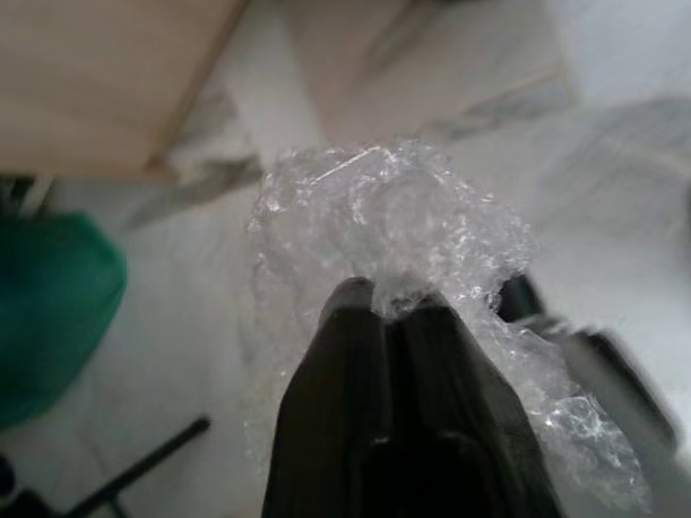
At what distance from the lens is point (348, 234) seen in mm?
110

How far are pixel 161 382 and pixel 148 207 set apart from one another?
0.33 meters

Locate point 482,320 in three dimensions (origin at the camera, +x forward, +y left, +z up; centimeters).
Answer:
(10.7, -3.2, -1.4)

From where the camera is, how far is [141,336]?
859 mm

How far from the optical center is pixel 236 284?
31.50 inches

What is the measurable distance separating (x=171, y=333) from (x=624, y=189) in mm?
762

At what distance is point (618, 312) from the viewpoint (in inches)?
22.55

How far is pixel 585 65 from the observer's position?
0.57 metres

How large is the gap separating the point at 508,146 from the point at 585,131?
0.09 metres

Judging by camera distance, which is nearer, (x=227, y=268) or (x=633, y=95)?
(x=633, y=95)

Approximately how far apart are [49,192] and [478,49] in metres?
0.81

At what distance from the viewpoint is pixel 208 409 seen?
2.741ft

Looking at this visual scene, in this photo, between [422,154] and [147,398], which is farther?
[147,398]

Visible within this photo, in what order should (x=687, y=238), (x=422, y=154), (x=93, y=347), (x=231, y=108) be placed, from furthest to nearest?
(x=93, y=347) > (x=231, y=108) > (x=687, y=238) > (x=422, y=154)

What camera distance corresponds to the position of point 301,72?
68.6 cm

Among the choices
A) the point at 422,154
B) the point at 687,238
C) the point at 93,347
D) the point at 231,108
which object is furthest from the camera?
the point at 93,347

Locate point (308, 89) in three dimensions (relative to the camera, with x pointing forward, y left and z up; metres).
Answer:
(0.685, 0.057, 0.255)

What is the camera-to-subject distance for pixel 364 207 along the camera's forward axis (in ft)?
0.36

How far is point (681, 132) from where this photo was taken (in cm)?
54.7

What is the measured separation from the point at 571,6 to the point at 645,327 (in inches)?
16.38

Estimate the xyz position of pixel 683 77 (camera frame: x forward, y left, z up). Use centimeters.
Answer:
(54.4, -40.7, 21.9)

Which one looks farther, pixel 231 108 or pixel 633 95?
pixel 231 108

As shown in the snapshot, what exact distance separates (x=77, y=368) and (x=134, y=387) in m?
0.12
